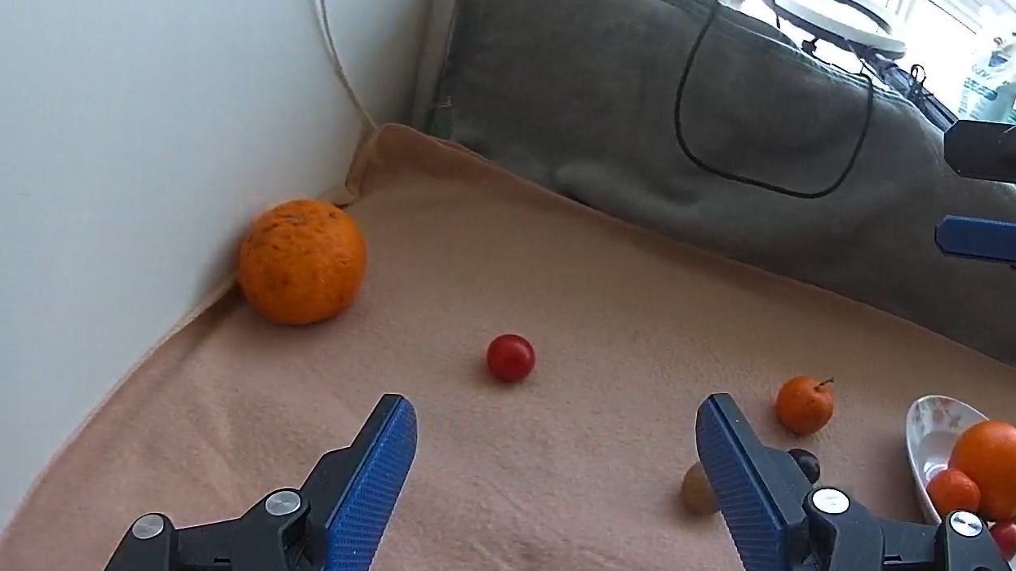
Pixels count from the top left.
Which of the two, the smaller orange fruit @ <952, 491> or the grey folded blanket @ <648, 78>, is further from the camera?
The grey folded blanket.
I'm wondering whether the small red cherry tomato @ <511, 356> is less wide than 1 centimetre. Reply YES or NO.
NO.
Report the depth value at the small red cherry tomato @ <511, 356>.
25.0 centimetres.
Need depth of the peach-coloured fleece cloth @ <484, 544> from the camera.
17.6 centimetres.
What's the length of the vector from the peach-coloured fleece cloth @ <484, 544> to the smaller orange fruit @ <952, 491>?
27.1 centimetres.
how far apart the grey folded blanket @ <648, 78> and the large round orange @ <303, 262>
27.0 centimetres.
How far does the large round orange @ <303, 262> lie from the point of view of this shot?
22.2 centimetres.
